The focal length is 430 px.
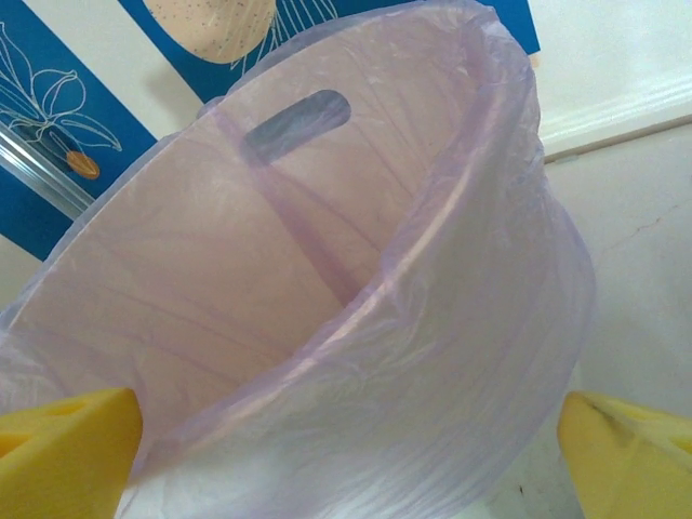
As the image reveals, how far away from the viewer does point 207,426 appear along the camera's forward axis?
8.0cm

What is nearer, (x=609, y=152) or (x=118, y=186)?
(x=118, y=186)

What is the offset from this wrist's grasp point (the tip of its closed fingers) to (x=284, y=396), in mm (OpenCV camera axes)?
(-12, -8, -15)

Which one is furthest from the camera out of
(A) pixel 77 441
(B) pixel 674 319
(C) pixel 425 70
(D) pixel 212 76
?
(D) pixel 212 76

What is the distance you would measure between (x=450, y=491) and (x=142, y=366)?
0.207 meters

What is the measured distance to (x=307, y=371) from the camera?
8.1 centimetres

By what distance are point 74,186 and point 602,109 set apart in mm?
861

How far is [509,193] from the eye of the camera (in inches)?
4.03

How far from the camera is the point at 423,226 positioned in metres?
0.092

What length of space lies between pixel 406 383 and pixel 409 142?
192 millimetres

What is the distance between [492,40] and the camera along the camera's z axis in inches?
5.83

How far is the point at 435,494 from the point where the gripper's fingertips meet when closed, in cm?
5.0

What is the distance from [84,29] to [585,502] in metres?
0.694

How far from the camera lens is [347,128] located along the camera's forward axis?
0.868 feet

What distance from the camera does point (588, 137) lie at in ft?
1.647

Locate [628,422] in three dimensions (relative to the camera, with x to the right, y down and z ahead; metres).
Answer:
(0.051, 0.029, 0.075)

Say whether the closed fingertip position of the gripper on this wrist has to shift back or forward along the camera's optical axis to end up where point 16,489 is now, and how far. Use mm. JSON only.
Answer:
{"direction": "back", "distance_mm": 32}

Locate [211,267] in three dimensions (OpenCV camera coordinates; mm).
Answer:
(-95, 6, 303)

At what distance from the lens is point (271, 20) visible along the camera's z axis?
0.485 meters

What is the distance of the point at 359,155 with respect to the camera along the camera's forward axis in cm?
27.6

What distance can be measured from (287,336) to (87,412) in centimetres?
27.2

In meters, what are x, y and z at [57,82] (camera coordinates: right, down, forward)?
(-0.423, -0.261, 0.622)

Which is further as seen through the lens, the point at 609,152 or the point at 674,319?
the point at 609,152

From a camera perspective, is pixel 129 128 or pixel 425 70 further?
pixel 129 128

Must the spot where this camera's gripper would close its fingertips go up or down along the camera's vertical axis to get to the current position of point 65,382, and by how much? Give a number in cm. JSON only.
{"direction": "down", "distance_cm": 2.9}

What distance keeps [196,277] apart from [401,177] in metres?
0.158

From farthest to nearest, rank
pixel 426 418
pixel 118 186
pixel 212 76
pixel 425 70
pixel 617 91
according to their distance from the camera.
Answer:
pixel 212 76 > pixel 617 91 > pixel 118 186 > pixel 425 70 > pixel 426 418
